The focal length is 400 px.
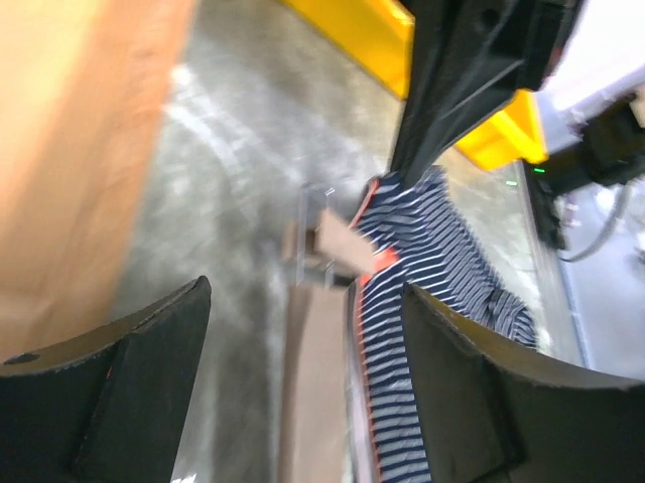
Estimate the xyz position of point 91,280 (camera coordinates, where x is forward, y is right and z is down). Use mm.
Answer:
(120, -71, 11)

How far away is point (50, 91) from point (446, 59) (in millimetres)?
177

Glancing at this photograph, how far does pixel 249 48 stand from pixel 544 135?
0.588 metres

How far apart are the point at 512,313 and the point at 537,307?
0.330ft

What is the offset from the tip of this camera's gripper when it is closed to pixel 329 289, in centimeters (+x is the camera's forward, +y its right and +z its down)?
(3.4, 1.0, 0.3)

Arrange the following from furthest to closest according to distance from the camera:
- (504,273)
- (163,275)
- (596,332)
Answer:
(596,332)
(504,273)
(163,275)

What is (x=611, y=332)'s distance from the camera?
557 mm

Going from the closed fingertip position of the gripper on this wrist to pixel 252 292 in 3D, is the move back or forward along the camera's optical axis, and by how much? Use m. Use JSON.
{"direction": "forward", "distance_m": 0.066}

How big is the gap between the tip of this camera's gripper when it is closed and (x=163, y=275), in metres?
0.080

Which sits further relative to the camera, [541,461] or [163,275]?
[163,275]

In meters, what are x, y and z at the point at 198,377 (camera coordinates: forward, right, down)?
(0.182, -0.057, 0.062)

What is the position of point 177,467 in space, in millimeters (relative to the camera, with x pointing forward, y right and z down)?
(165, -61, 94)

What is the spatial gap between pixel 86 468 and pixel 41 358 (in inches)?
0.90

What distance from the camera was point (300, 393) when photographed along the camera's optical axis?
0.159 m

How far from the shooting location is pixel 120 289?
0.571 feet

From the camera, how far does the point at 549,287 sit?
474 millimetres

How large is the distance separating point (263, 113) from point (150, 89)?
116mm

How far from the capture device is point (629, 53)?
2.298 ft

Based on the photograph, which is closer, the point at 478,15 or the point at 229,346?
the point at 478,15

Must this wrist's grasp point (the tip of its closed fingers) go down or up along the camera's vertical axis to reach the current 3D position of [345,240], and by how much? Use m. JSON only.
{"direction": "up", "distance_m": 0.019}

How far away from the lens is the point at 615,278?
65.7 cm

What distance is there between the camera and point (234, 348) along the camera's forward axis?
0.198 meters

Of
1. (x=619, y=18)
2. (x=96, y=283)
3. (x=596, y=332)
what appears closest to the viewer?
(x=96, y=283)

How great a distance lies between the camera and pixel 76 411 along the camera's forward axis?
6.9cm

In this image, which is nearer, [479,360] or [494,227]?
[479,360]

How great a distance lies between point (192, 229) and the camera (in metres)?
0.205

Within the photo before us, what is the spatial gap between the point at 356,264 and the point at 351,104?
18.7cm
